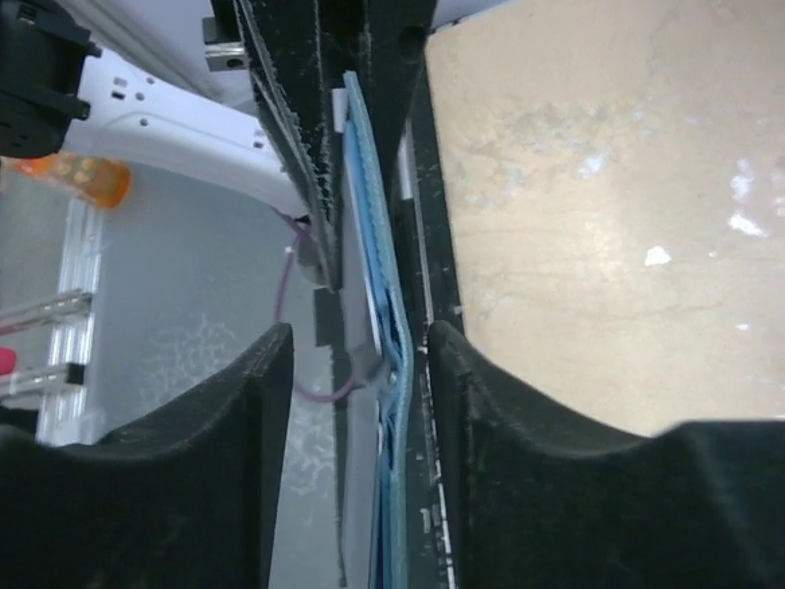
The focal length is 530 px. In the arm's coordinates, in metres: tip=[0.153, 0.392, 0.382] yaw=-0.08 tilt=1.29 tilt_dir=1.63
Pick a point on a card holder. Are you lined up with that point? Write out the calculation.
Card holder: at (375, 266)
Going straight down, the gripper lands at: (549, 424)
Offset right in the picture: about 0.015 m, after correcting for the viewing angle (in raw pixels, the point is left of the landing spot)
Offset up in the picture: about 0.009 m
Picture right, in the arm's axes = (cos(yaw), sin(yaw)) = (cos(-0.08), sin(-0.08)) = (0.997, -0.080)
Picture up, in the arm's axes = (-sin(yaw), cos(yaw)) = (0.080, 0.997)
Move = offset right * picture right + offset up * picture up = 0.015 * (0.997, -0.080) + 0.009 * (0.080, 0.997) = (0.016, 0.008) m
Goal = tip + move = (0.153, 0.392) + (0.016, 0.008) = (0.169, 0.400) m
Distance to move = sqrt(0.016^2 + 0.008^2) = 0.018 m
Lined up (within 0.02 m)? 0.018 < 0.02, so yes
